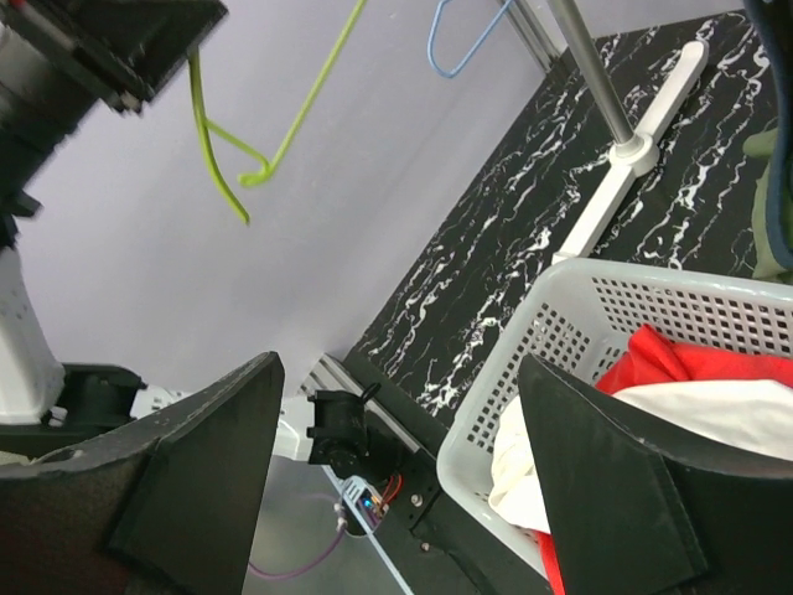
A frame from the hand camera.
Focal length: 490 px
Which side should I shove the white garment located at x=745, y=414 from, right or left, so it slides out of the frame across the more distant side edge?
right
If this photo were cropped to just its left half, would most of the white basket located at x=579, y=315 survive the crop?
no
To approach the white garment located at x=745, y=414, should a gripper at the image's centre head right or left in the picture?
right
